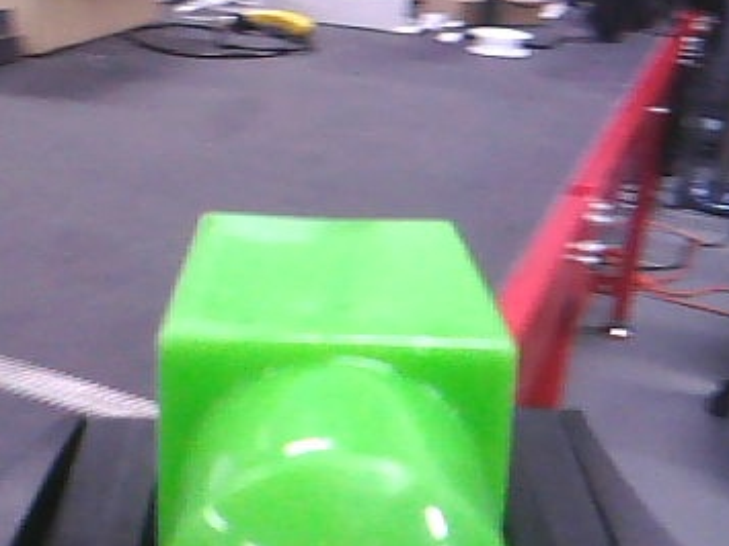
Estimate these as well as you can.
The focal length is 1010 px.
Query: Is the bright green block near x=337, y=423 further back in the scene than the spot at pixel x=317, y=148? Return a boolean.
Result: False
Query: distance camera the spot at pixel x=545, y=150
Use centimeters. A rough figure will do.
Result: 134 centimeters.
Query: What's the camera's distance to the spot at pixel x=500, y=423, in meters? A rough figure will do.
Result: 0.10 meters.
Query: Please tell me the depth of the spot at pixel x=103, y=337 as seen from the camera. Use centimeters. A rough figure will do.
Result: 77 centimeters.
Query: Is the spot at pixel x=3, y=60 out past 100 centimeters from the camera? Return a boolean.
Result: True
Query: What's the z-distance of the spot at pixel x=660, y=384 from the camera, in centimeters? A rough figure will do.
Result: 258 centimeters.
